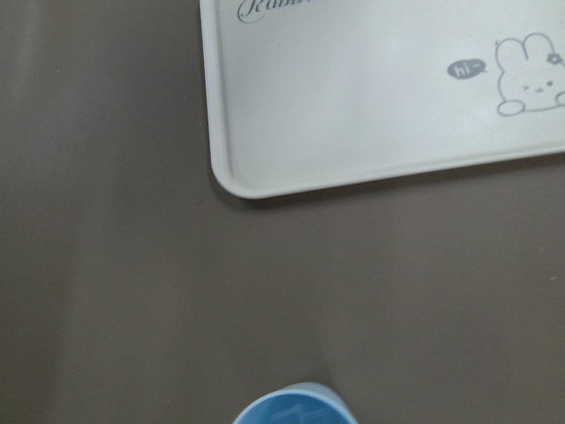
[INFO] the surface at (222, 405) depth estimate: 0.284m
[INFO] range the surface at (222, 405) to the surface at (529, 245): 0.238m
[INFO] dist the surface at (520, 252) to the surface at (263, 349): 0.190m
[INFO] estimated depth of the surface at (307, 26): 0.339m
